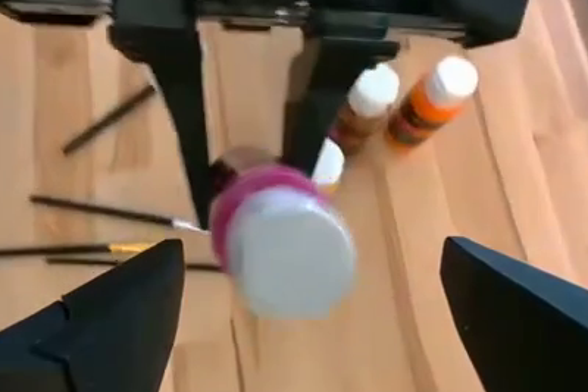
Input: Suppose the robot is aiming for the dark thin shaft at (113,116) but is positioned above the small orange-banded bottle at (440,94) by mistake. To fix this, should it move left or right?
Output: left
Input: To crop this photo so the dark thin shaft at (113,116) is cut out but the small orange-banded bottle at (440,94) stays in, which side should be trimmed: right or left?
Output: left
